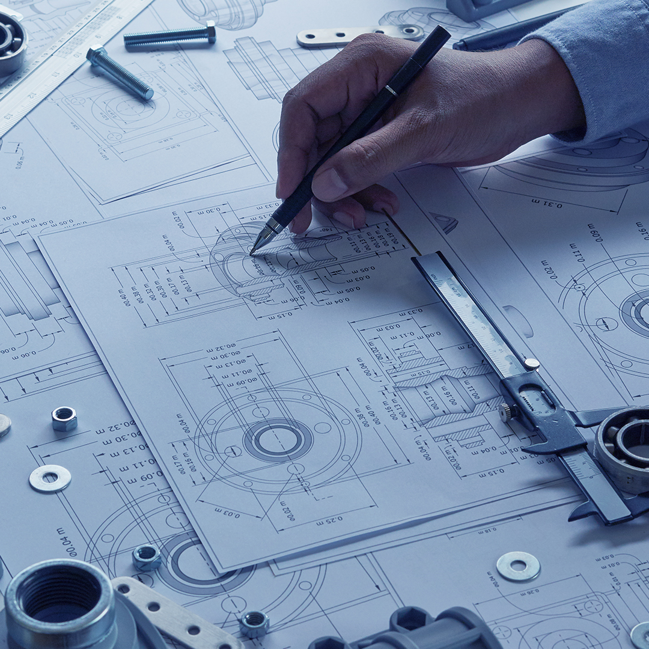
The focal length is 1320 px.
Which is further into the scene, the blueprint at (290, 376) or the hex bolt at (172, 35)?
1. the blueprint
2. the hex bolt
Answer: 2. the hex bolt
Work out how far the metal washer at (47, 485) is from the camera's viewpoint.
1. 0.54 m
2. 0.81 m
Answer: 1. 0.54 m
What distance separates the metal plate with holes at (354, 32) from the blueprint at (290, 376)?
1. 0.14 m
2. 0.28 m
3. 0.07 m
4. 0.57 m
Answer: 2. 0.28 m
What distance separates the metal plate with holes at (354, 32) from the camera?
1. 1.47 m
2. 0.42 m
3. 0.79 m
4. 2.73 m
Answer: 3. 0.79 m
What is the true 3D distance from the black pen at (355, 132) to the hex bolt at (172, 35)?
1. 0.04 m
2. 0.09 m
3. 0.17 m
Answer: 3. 0.17 m
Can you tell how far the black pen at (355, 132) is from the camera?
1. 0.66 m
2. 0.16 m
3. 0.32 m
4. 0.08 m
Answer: 1. 0.66 m
